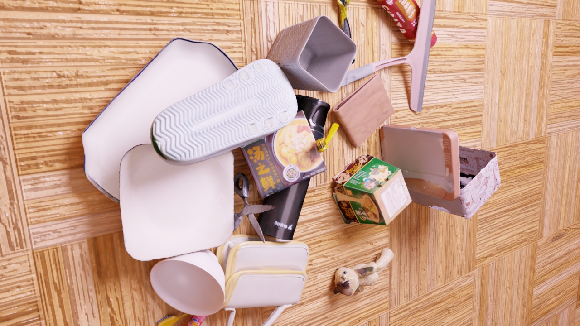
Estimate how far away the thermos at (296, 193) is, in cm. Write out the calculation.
Edges: (316, 98), (273, 237)
Physical span parallel to the image plane ≈ 25.1 cm
Span in the image = sqrt((316 - 273)^2 + (237 - 98)^2) = 145 px
Focal length ≈ 420 px
Depth = focal length * physical span / span in the image = 420 * 25.1 / 145 = 72.7 cm
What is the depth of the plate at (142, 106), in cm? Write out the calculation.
Edges: (213, 43), (89, 181)
Physical span parallel to the image plane ≈ 26.8 cm
Span in the image = sqrt((213 - 89)^2 + (181 - 43)^2) = 186 px
Depth = focal length * physical span / span in the image = 420 * 26.8 / 186 = 60.5 cm
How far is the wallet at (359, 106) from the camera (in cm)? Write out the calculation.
Edges: (342, 127), (387, 92)
Physical span parallel to the image plane ≈ 11.0 cm
Span in the image = sqrt((387 - 342)^2 + (127 - 92)^2) = 57 px
Depth = focal length * physical span / span in the image = 420 * 11.0 / 57 = 81.1 cm
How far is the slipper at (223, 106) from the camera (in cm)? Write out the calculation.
Edges: (157, 153), (289, 82)
Physical span parallel to the image plane ≈ 21.0 cm
Span in the image = sqrt((289 - 157)^2 + (153 - 82)^2) = 150 px
Depth = focal length * physical span / span in the image = 420 * 21.0 / 150 = 58.8 cm
